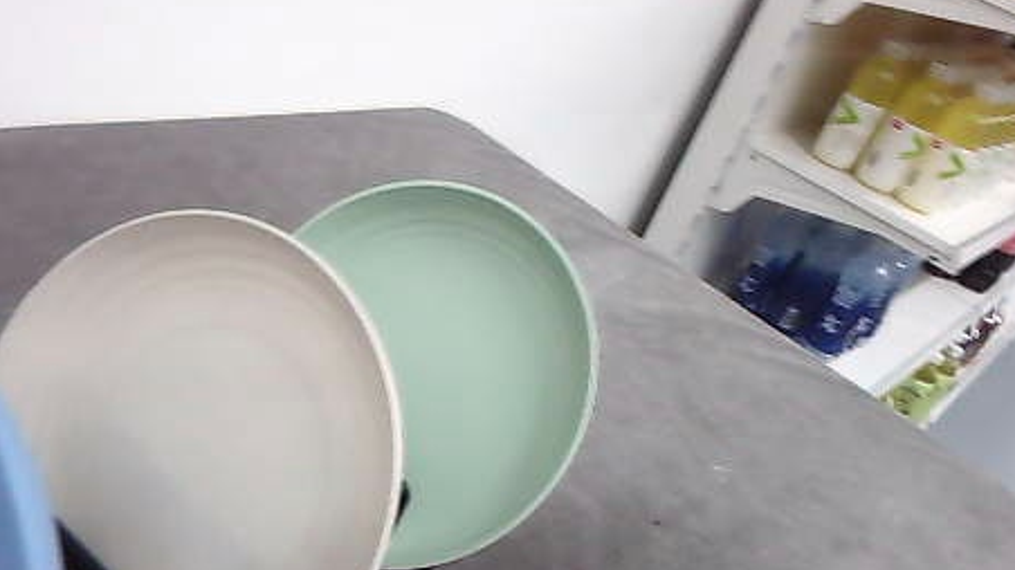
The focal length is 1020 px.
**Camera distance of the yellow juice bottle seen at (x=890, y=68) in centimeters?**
141.5 cm.

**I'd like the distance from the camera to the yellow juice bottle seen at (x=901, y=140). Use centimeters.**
141.6 cm.

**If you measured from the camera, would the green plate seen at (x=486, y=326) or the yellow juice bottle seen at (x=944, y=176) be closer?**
The green plate.

